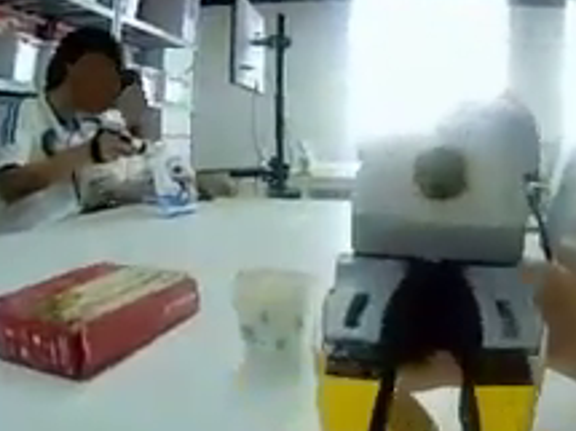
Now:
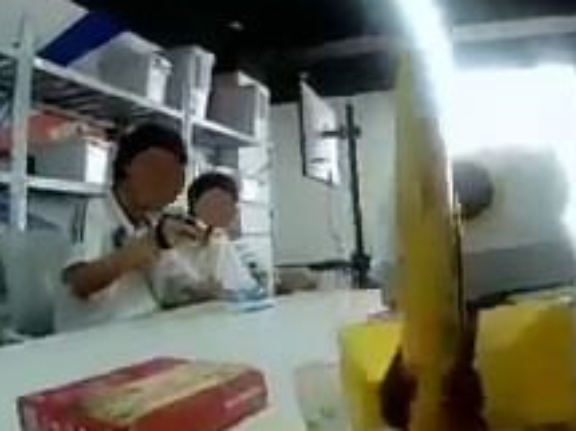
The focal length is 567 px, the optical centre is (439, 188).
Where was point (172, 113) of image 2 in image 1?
[104, 12]
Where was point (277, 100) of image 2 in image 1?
[207, 2]
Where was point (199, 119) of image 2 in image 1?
[129, 18]
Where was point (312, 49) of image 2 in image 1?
out of view
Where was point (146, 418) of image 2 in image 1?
[94, 324]
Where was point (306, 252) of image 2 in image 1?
[227, 158]
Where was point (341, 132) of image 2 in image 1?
[271, 41]
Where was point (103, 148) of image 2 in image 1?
[33, 45]
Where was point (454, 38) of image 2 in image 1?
out of view
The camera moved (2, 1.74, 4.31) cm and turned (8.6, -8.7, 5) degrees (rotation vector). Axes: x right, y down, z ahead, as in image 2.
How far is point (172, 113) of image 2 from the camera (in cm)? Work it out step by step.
In image 1: (104, 12)
Lens distortion: too large to triangulate
Estimated depth ≈ 324.9 cm
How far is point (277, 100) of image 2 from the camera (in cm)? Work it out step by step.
In image 1: (207, 2)
Lens distortion: too large to triangulate
Estimated depth ≈ 523.3 cm
